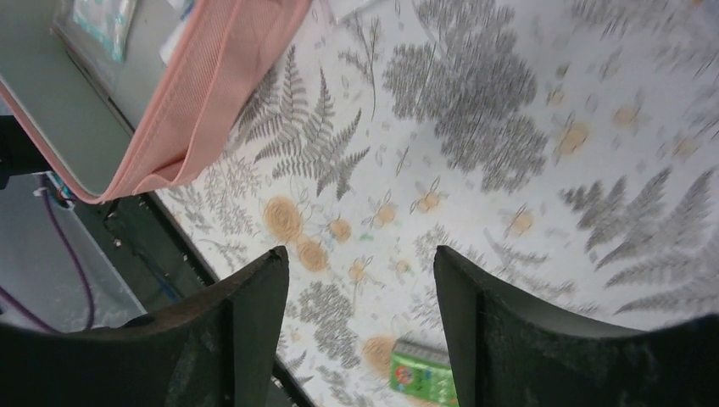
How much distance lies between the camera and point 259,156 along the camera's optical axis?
31.3 centimetres

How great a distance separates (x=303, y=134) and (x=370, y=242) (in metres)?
0.100

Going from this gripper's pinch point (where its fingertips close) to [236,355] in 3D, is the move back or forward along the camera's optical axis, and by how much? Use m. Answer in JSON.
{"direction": "back", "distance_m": 0.062}

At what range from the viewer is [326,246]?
30.7cm

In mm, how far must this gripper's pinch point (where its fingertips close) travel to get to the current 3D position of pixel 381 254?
139

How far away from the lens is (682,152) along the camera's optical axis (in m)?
0.192

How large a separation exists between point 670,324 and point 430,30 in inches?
9.20

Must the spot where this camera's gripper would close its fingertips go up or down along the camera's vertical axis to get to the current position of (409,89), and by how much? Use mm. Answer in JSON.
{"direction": "up", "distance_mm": 97}

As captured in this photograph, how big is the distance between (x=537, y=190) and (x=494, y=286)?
0.152 m

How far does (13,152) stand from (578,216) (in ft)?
1.658

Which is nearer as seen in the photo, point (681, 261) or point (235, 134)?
point (681, 261)

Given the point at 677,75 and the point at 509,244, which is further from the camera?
the point at 509,244

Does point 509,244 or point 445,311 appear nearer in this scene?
point 445,311

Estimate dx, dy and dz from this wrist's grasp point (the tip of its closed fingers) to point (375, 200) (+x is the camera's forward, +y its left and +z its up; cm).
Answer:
(12.7, -1.0, 2.4)

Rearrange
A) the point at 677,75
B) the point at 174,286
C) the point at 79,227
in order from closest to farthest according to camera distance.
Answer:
the point at 677,75, the point at 174,286, the point at 79,227

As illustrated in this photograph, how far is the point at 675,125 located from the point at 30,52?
1.675 ft

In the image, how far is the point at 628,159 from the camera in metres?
0.202

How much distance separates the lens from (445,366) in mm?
271

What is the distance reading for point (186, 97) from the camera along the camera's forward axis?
0.242 m

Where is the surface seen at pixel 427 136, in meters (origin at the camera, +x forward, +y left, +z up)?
(0.247, -0.044, 0.048)

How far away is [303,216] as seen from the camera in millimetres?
310

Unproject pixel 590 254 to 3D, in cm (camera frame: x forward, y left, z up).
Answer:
(22.3, -13.9, -2.9)

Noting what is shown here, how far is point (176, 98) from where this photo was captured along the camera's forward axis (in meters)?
0.237

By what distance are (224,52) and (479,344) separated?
220 mm

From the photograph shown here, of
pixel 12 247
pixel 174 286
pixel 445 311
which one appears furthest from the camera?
pixel 12 247

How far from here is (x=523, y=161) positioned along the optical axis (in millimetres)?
226

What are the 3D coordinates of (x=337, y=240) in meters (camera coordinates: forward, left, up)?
(0.301, 0.021, -0.027)
